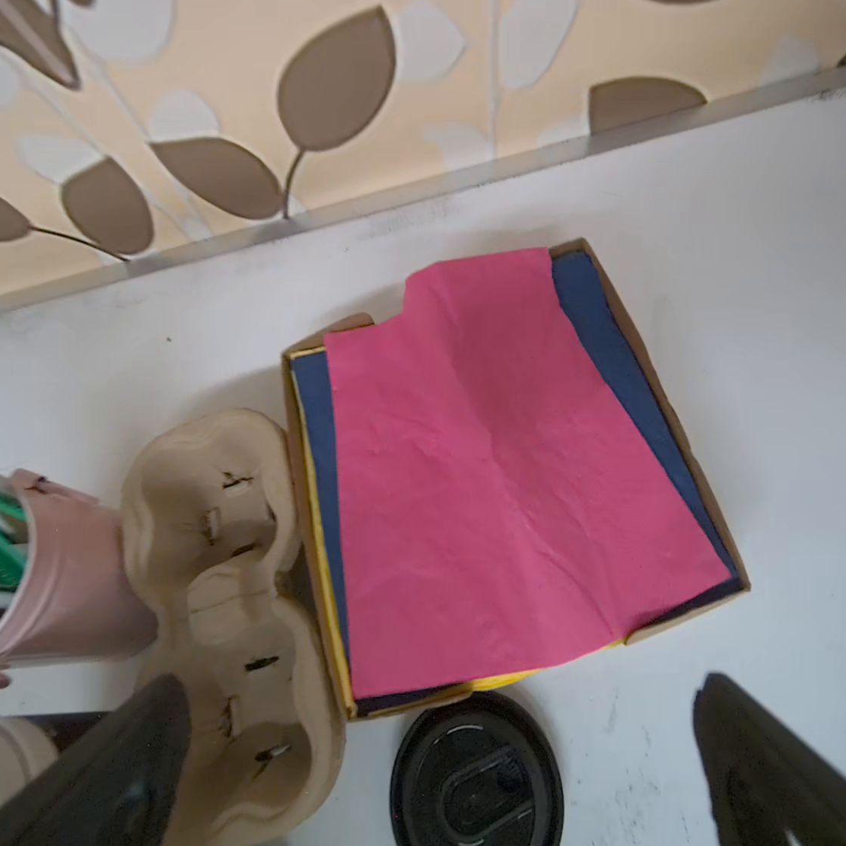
Suppose the spare pulp carrier at (224, 601) is dragged straight away from the loose black lid at (475, 791). Which way does it move in the camera's view, left or right? Answer: left
For a loop over y counting up from 0 in top-left-origin pixel coordinates, which is reached first, the loose black lid at (475, 791) or the spare pulp carrier at (224, 601)? Answer: the spare pulp carrier
Which direction, right or left, in the image should the spare pulp carrier at (224, 601) be carried to place it onto the loose black lid at (475, 791)? Answer: right
Compared with the loose black lid at (475, 791), does the spare pulp carrier at (224, 601) have more room between it and the photo's top edge? Answer: no
